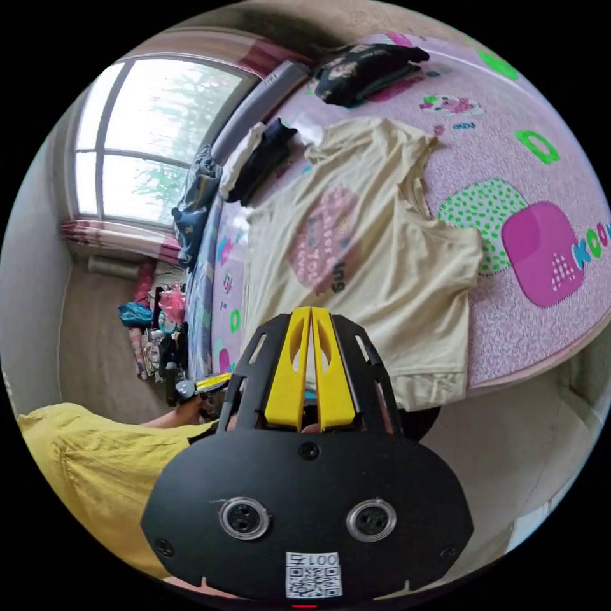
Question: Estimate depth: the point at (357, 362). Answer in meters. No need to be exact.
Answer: 0.08

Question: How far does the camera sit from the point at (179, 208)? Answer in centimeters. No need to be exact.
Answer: 130

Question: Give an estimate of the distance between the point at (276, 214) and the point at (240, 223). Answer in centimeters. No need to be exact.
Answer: 34

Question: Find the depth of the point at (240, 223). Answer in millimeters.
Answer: 731

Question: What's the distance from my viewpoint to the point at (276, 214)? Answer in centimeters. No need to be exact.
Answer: 49

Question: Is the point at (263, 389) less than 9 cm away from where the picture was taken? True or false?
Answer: True.

